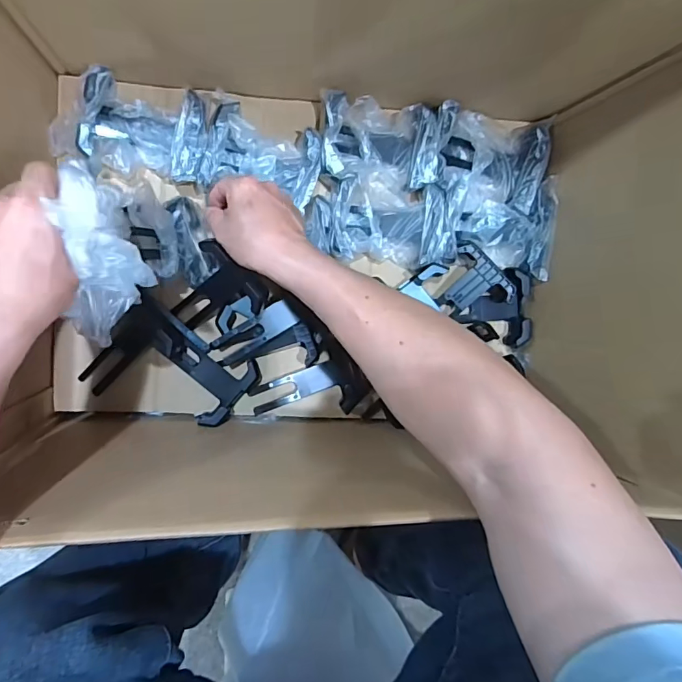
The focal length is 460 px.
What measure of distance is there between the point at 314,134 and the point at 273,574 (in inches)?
19.21

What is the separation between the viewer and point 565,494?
0.855ft

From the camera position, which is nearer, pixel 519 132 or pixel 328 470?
pixel 328 470

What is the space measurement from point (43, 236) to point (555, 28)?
1.387ft

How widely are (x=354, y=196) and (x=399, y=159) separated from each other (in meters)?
0.068

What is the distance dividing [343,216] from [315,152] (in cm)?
7.5

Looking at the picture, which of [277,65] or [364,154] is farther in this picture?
[364,154]

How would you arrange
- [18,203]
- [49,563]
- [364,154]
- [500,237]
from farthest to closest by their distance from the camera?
1. [500,237]
2. [364,154]
3. [49,563]
4. [18,203]

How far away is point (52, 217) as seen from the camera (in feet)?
0.938

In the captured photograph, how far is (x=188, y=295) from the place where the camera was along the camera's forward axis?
0.497m

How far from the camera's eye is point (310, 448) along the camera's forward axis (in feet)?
1.500

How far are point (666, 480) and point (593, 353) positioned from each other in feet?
0.449

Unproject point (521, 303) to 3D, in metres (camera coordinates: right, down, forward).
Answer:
(0.210, -0.046, 0.583)

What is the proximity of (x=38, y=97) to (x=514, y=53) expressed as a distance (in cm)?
45.1

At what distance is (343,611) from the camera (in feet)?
1.765

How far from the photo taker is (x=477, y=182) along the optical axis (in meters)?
0.553

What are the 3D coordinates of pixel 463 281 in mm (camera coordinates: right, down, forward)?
(136, -70, 554)

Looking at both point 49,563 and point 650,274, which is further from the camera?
point 650,274

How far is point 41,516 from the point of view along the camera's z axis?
0.966 feet

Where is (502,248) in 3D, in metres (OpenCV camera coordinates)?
(0.184, -0.110, 0.565)

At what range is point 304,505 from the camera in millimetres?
333

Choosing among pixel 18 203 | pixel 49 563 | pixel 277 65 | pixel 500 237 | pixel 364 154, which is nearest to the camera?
pixel 18 203

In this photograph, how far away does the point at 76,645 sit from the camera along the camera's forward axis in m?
0.254
